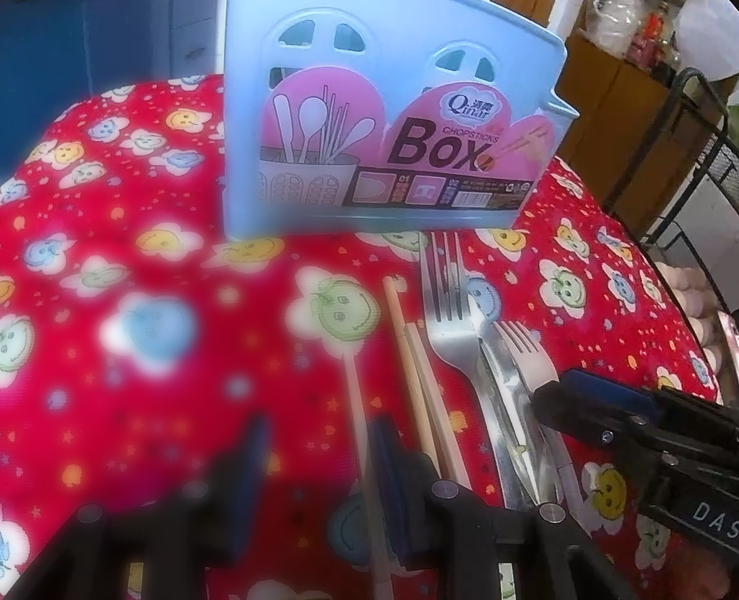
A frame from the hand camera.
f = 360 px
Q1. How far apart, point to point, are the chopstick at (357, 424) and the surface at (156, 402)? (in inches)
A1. Just about 2.9 inches.

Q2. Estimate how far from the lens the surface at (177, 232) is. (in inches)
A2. About 6.8 inches.

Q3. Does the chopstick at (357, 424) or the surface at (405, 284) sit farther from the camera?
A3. My answer is the surface at (405, 284).

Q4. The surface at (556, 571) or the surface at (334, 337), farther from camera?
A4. It would be the surface at (334, 337).

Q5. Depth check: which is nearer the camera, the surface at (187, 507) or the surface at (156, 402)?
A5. The surface at (187, 507), I think.

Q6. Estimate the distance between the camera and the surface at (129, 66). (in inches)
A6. Its depth is about 21.8 inches.

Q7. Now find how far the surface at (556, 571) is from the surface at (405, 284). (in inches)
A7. roughly 5.2 inches

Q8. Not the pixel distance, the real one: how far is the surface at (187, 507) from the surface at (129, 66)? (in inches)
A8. It's about 35.8 inches.

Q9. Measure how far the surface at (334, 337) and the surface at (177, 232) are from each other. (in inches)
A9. Estimated: 4.3 inches.

